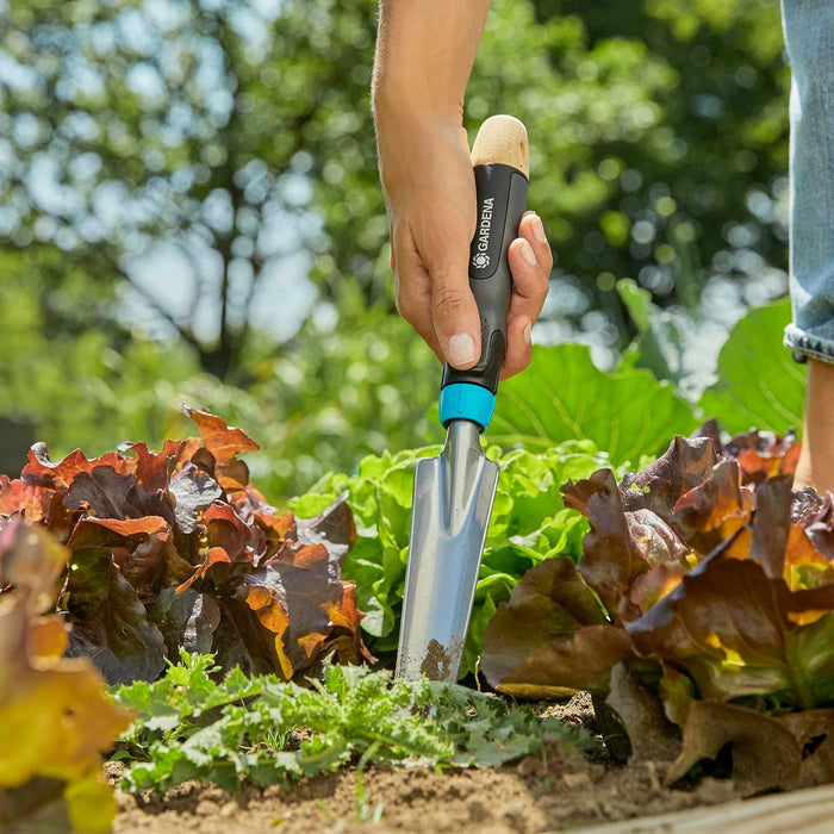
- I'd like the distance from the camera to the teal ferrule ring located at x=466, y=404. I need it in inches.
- 29.1 in
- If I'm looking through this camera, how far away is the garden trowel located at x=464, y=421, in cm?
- 73.9 cm
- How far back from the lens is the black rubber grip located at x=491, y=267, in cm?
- 75.2 cm
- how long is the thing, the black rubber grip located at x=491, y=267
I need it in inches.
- 4.6 in
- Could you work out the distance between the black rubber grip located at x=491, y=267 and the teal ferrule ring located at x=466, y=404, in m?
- 0.074 m
